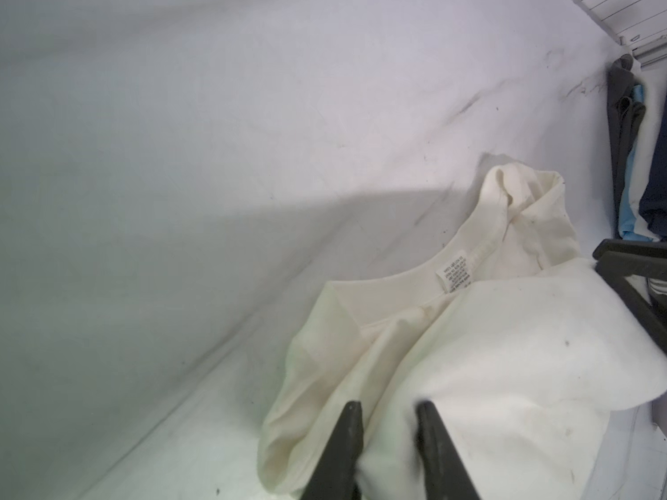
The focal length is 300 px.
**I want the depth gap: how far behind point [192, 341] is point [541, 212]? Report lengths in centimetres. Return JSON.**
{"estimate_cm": 9.3}

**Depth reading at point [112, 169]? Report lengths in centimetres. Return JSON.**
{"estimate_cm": 10.3}

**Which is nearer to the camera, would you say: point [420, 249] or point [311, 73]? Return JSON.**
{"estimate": "point [311, 73]"}

